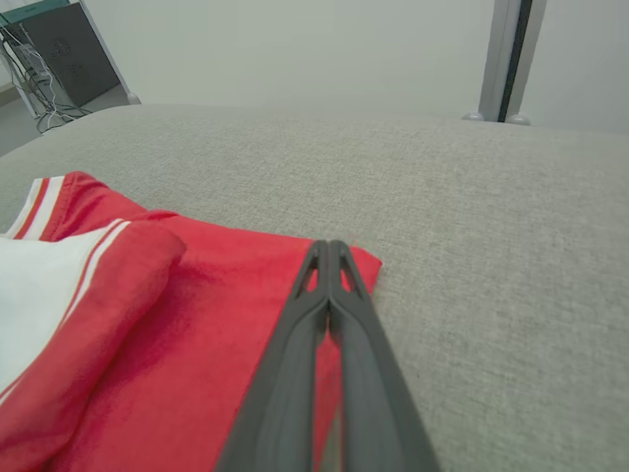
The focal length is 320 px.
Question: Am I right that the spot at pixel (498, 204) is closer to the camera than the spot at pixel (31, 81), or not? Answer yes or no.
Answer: Yes.

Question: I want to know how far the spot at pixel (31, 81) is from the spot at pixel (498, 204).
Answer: 2.319m.

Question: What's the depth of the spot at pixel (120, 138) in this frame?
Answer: 0.388m.

